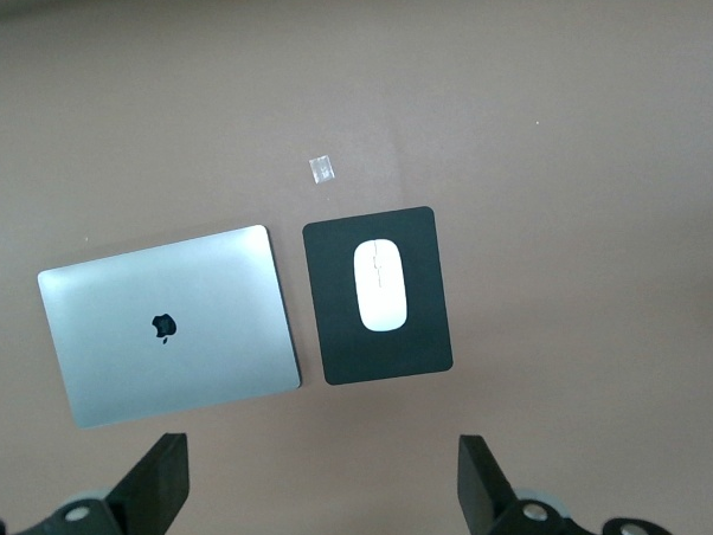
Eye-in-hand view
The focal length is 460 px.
What is the direct line distance between pixel <256, 246> and pixel <331, 309> (centimetres)? Leave out the unit. 12.0
Where along the depth axis is pixel <552, 450>, counting from the camera (centimetres)? Leave out the unit. 57.9
Estimate the distance that separates pixel <147, 65> and pixel <308, 72>. I need it in centimetres. Leave out the unit. 20.0
how far away is pixel <205, 337> from pixel <79, 347>
I need it in centimetres. Leave out the unit. 16.7
Pixel <79, 347> is how far from the camera (centimetres)? Leave out the unit. 58.2
Is pixel <205, 337> less than 20 cm from the camera? no
